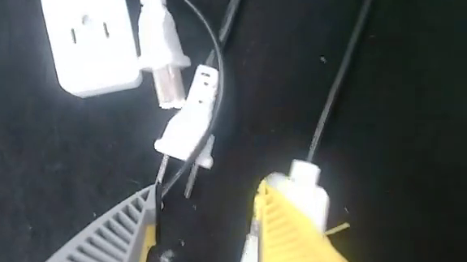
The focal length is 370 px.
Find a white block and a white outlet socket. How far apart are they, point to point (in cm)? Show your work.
White block: pixel (305, 180), depth: about 14.3 cm
White outlet socket: pixel (90, 23), depth: about 13.9 cm
Offset in the image plane: about 10.1 cm
Depth offset = 14.3 - 13.9 = 0.4 cm
Straight-line distance = sqrt(offset in the image plane^2 + depth offset^2) = sqrt(10.1^2 + 0.4^2) = 10.1 cm
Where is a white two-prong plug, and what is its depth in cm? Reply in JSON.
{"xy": [189, 116], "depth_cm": 14.7}
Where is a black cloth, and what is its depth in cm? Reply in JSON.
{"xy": [403, 76], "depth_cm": 15.3}
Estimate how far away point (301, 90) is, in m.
0.155
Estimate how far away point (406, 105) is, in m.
0.154
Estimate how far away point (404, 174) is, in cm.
15.5
